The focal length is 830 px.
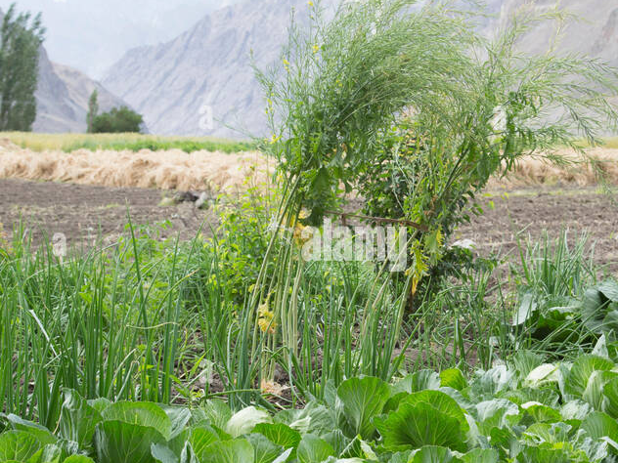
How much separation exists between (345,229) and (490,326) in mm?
986

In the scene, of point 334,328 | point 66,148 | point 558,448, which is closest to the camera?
point 558,448

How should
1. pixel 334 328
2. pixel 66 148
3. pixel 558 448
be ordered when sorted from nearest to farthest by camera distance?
pixel 558 448 → pixel 334 328 → pixel 66 148

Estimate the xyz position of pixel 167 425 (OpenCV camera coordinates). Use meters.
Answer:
(-0.35, 0.49, 2.06)

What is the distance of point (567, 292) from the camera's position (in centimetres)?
403

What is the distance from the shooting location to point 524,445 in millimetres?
1936

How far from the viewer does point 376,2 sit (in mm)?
3340

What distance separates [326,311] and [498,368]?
85 centimetres

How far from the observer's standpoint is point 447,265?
4.19 meters

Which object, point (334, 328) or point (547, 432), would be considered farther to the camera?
point (334, 328)

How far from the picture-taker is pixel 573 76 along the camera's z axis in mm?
3840

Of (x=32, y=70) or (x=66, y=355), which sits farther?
(x=32, y=70)

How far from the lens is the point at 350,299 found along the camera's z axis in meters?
3.12

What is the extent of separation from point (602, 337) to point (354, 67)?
140 centimetres

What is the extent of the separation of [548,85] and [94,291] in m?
2.15

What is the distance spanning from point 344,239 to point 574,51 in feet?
4.82

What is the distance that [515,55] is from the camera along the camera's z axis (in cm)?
391

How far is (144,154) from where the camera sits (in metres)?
19.1

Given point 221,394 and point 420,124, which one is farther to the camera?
point 420,124

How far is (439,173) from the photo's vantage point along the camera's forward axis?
383 cm

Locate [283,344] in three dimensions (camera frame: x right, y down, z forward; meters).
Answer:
(-0.10, 0.44, 3.21)

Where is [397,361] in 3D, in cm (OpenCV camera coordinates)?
(32, 46, 290)

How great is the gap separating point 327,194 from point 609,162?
1440 centimetres
